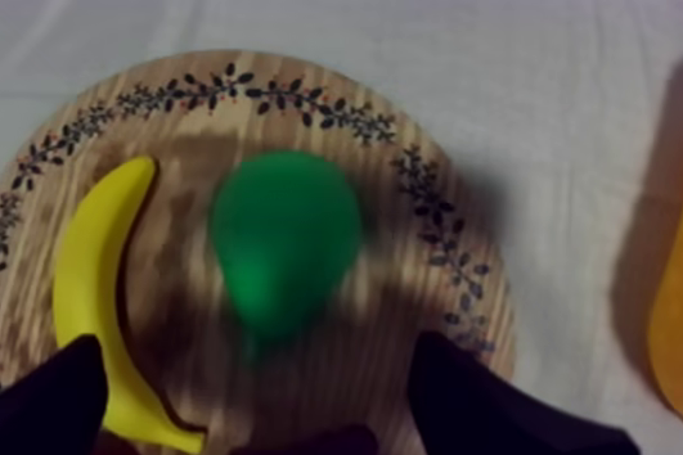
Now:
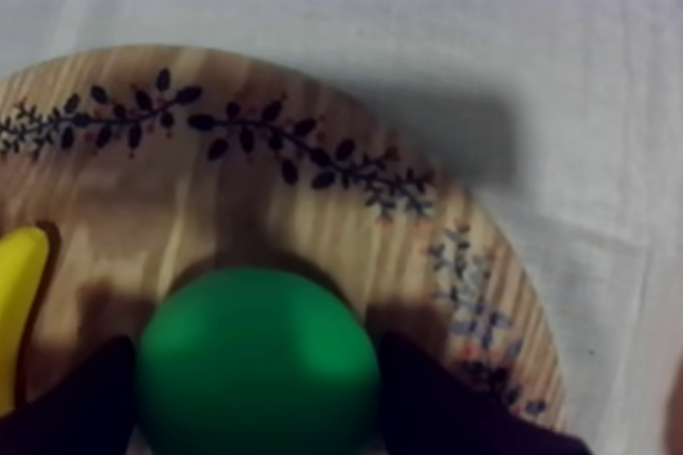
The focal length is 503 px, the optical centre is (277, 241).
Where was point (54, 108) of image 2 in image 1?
[160, 87]
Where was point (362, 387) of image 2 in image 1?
[342, 209]
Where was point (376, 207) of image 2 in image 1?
[359, 138]
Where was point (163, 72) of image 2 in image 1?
[230, 65]
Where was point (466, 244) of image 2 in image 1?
[418, 158]
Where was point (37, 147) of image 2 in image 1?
[148, 111]
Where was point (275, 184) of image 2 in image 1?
[298, 127]
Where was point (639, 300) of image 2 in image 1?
[566, 207]
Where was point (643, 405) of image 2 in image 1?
[584, 290]
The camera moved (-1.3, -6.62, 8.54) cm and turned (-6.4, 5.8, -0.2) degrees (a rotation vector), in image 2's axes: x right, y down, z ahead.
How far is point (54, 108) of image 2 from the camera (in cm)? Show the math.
In image 1: (160, 87)
Lens distortion: too large to triangulate
Depth ≈ 15.4 cm
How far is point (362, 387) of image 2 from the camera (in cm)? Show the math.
In image 1: (342, 209)
Lens distortion: small
With the camera's turn undone = (342, 209) rotated by (6.4, -5.8, 0.2) degrees = (291, 153)
Parallax in y = 153 - 387 = -234 px
Pixels from centre = 153 - 241 = -88 px
Depth = (focal length × move down - pixels from centre × move ahead) / parallax = (503 × (-6.62) - (-88) × 8.54) / (-234) = (-3329.86 - (-751.52)) / (-234) = -2578.34 / (-234) = 11.0 cm
